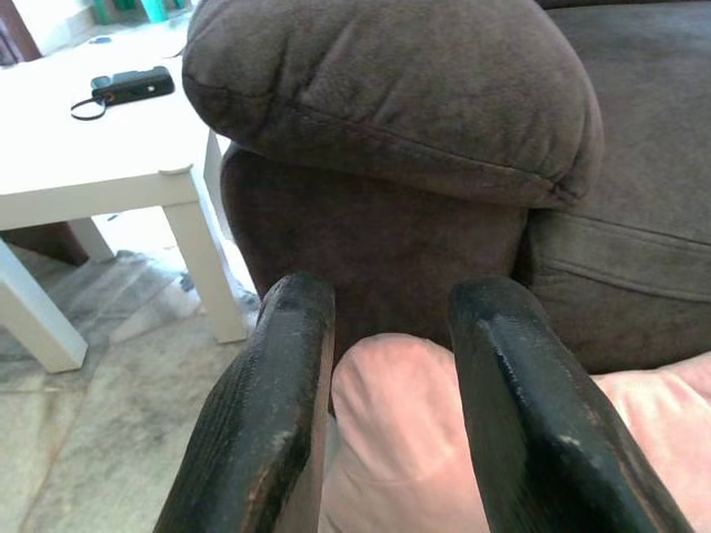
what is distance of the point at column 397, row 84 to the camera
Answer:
22.1 cm
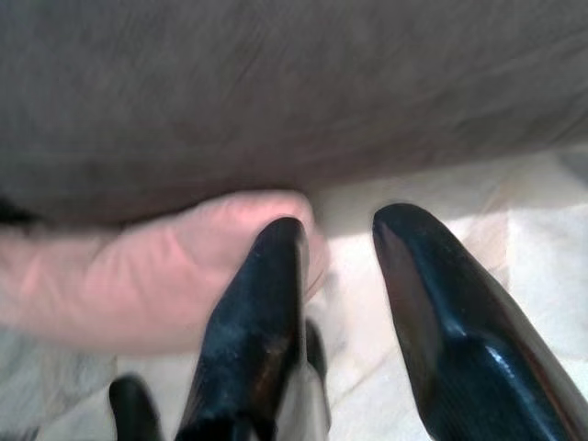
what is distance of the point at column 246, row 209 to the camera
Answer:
33.4 cm
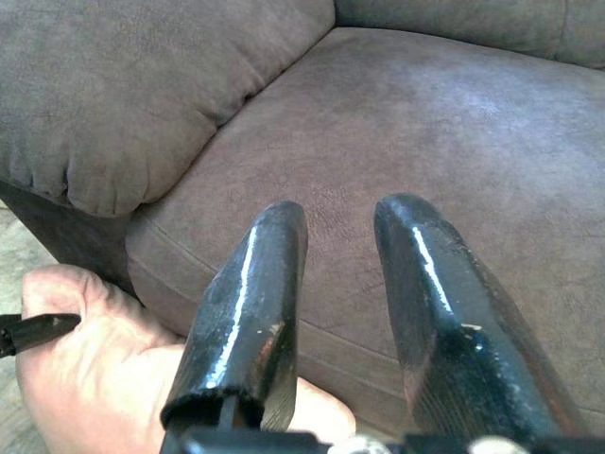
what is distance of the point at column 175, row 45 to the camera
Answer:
34.4 cm
